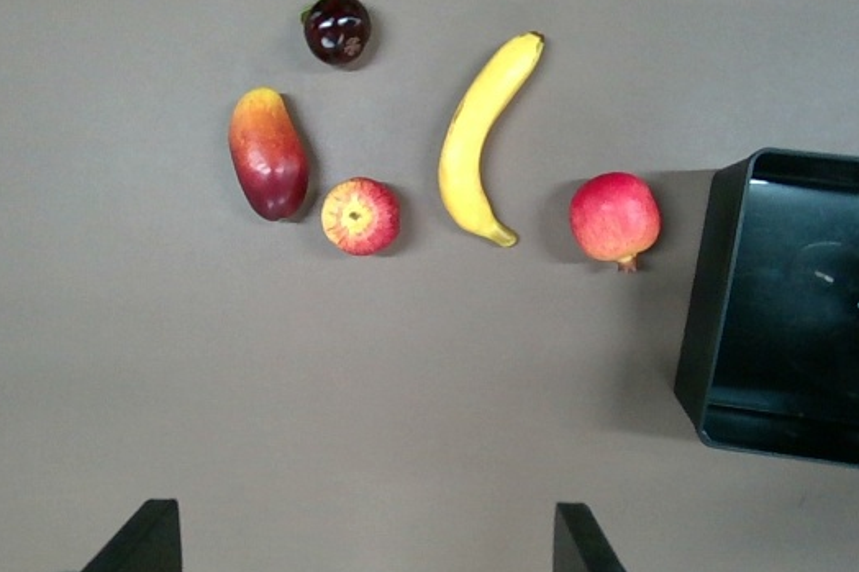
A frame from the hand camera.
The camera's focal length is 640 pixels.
The lateral offset of the red fruit located at x=615, y=213 from the gripper fingertips is 184 millimetres right.
The lateral offset of the apple located at x=359, y=210 from the gripper fingertips is 32 millimetres left.
The axial distance from the jaws to the red fruit located at x=615, y=213 is 375 millimetres.
Aiming the end effector at the red fruit located at x=615, y=213 requires, in the camera image, a move up.
The camera's distance to the apple located at x=359, y=210 comes out to 563 millimetres.
